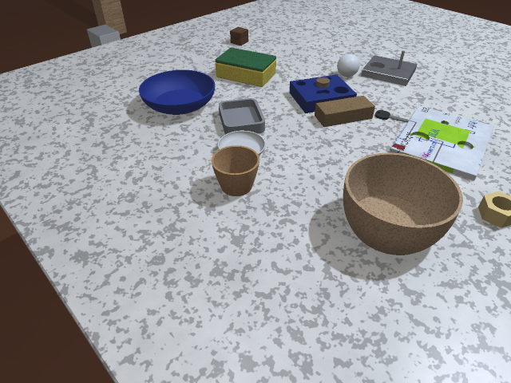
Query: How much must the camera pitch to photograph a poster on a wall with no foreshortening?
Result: 42°.
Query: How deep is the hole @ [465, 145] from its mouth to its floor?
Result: 0.6 cm.
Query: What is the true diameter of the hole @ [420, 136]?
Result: 2.8 cm.
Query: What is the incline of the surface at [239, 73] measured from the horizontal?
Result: 89°.
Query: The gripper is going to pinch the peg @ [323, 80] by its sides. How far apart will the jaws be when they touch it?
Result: 2.4 cm.
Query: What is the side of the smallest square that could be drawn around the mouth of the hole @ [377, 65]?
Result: 2.9 cm.
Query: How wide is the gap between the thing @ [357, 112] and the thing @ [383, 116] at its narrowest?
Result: 0.9 cm.
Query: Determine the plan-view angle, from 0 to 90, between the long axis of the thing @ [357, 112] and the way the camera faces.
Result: 73°.
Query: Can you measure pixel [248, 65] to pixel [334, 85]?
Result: 16.1 cm.
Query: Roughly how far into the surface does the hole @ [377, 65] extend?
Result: 0.8 cm.
